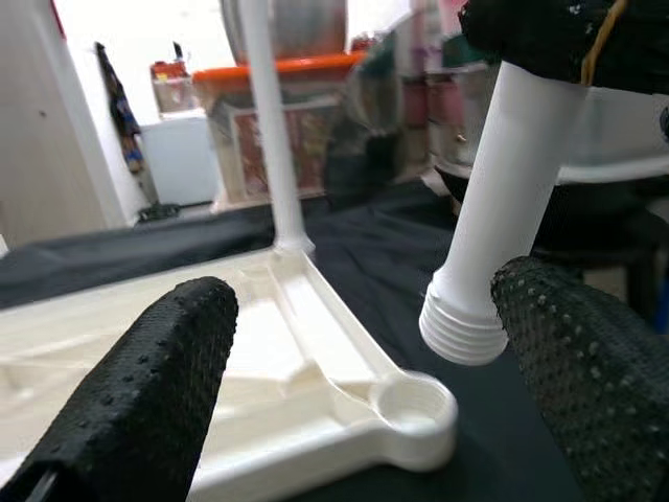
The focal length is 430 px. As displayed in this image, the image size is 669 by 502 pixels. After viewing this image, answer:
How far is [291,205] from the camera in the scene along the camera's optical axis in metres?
0.558

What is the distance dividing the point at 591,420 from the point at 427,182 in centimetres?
82.3

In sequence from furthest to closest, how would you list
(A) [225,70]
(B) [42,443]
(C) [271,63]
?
(A) [225,70] > (C) [271,63] > (B) [42,443]

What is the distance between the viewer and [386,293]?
476 mm

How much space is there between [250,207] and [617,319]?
780 mm

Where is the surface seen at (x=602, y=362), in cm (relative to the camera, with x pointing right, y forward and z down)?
(4.0, 6.4, 1.7)

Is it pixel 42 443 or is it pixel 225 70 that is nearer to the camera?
pixel 42 443

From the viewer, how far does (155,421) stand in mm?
61

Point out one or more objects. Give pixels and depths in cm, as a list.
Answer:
- open corner socket (413, 403): 26.2 cm

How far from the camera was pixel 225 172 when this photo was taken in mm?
873

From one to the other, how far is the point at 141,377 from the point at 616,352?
0.070 meters

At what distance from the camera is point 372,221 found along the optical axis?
0.699 m

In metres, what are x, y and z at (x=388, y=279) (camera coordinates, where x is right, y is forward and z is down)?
(0.060, 0.510, 0.034)

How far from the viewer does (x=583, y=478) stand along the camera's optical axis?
6.9 centimetres

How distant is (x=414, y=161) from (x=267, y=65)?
51.2cm

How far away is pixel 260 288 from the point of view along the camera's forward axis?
498 millimetres

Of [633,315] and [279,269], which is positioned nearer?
[633,315]

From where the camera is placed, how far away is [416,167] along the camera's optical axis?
962 mm
